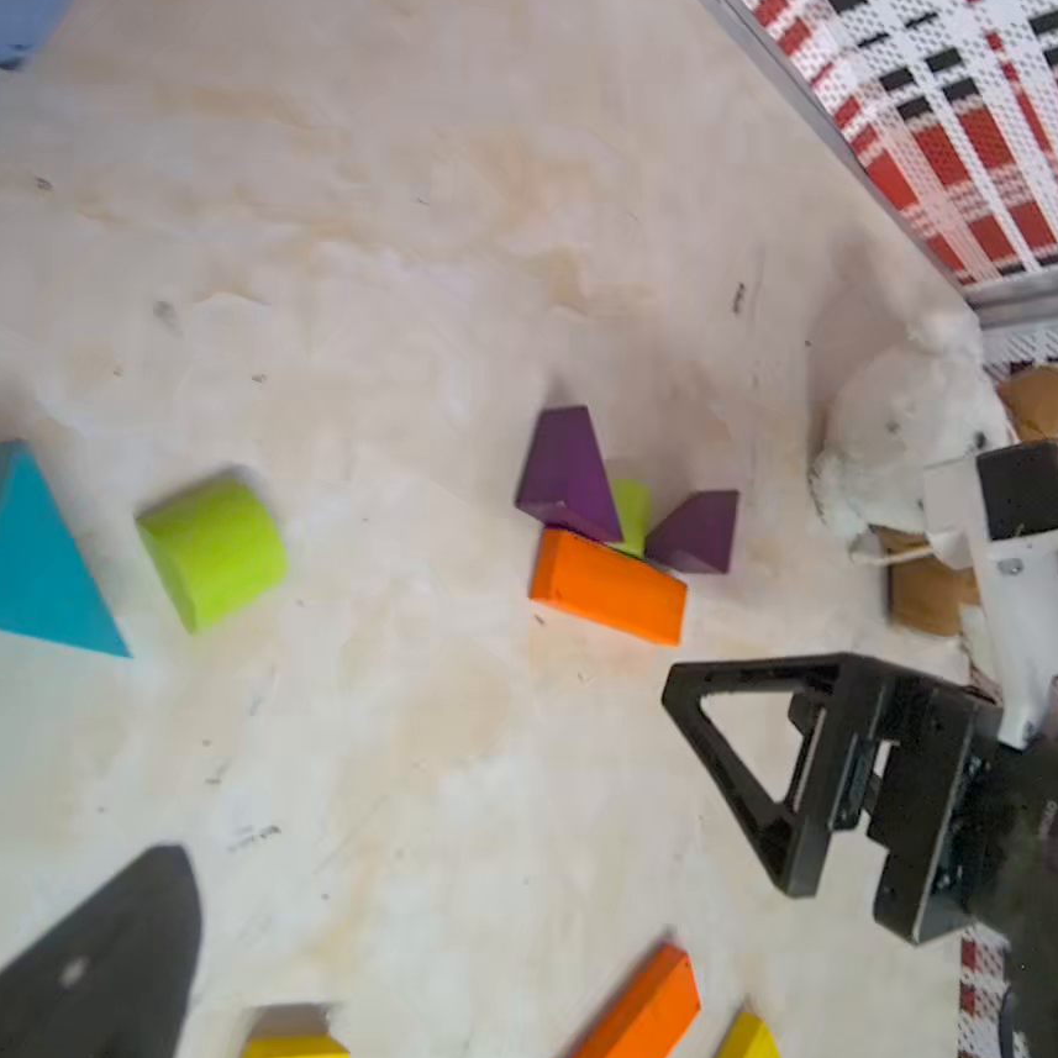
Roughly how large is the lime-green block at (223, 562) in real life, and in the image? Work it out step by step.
True size ≈ 3.6 cm
Edge pixels: (188, 492), (244, 605)
Apparent size = sqrt((244 - 188)^2 + (605 - 492)^2) = 126 px
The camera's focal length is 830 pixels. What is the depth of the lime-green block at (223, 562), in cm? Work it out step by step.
Depth = focal length * true size / apparent size = 830 * 3.6 / 126 = 23.7 cm
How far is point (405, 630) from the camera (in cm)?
30.6
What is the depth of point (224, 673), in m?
0.258
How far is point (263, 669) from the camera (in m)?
0.267
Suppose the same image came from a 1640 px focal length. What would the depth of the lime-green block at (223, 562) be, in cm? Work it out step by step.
Depth = focal length * true size / apparent size = 1640 * 3.6 / 126 = 46.9 cm
